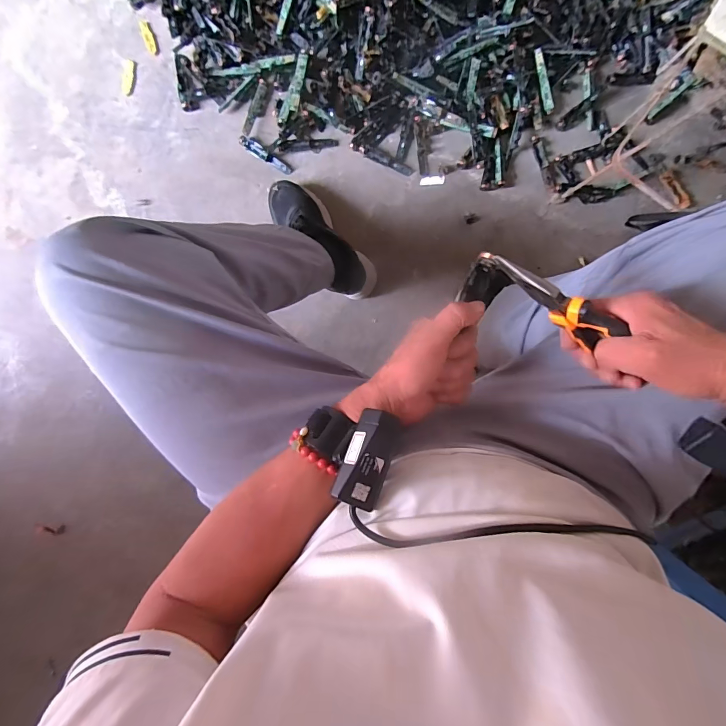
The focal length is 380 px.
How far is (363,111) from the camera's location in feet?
2.263

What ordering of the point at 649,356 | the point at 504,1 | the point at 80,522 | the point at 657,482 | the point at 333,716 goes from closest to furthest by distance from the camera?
the point at 333,716 → the point at 649,356 → the point at 657,482 → the point at 504,1 → the point at 80,522

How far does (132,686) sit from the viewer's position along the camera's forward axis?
20.0 cm

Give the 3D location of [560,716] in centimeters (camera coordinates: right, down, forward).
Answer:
(8.2, 14.6, 15.5)

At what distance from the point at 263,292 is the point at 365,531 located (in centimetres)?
33.2

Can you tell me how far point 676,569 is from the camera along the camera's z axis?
0.586m

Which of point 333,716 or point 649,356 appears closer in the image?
point 333,716

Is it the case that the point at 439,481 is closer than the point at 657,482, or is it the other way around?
the point at 439,481

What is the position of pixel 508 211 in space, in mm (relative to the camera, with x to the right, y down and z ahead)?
(273, -285, 704)

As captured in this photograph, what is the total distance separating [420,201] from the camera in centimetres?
72.9

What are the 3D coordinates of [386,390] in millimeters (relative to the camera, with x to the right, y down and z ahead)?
(20, 22, 308)

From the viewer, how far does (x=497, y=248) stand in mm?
726

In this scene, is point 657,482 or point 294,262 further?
point 294,262

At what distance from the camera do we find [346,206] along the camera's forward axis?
72.2cm

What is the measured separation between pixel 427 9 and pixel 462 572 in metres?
0.812

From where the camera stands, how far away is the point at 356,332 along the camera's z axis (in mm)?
745

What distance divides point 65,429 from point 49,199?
461 mm

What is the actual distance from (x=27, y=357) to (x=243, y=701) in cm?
92.1

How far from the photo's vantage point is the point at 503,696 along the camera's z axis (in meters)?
0.168

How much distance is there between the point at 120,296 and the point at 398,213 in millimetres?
546

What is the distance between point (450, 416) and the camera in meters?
0.362

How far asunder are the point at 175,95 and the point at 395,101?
407 mm

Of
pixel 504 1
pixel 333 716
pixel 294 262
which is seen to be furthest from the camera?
pixel 504 1
